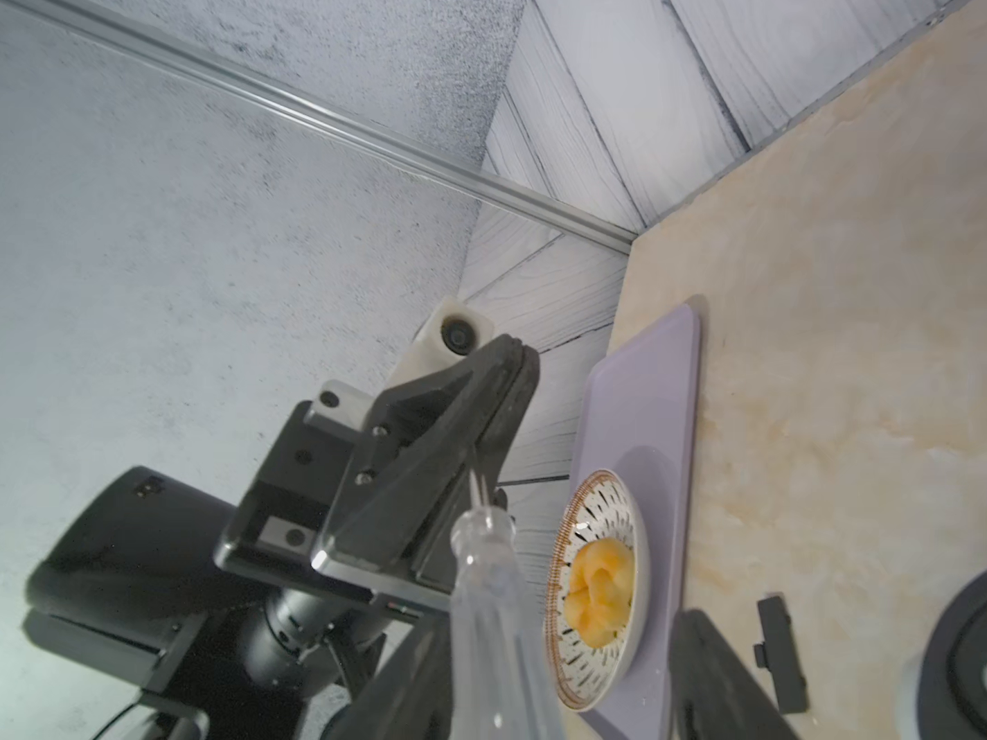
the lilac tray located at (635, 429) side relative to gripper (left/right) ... right
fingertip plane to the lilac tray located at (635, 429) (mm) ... 338
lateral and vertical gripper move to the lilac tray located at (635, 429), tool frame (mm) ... right by 68; down by 204
